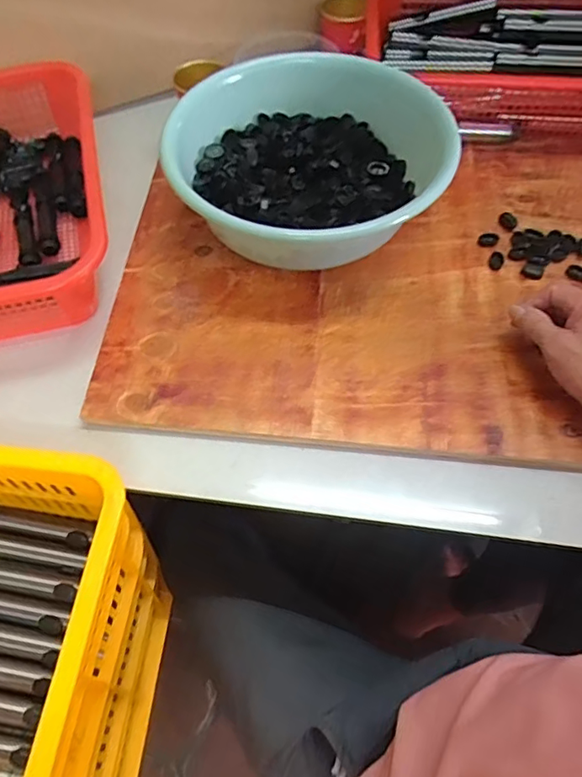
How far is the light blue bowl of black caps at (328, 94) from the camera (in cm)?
59.5
